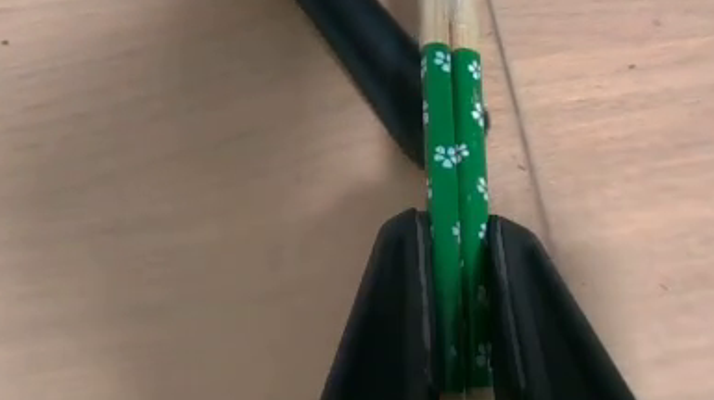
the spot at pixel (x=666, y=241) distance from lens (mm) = 168
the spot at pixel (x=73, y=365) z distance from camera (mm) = 172
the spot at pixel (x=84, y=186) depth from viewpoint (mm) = 192
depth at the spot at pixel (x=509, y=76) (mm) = 191
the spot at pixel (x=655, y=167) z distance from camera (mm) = 175
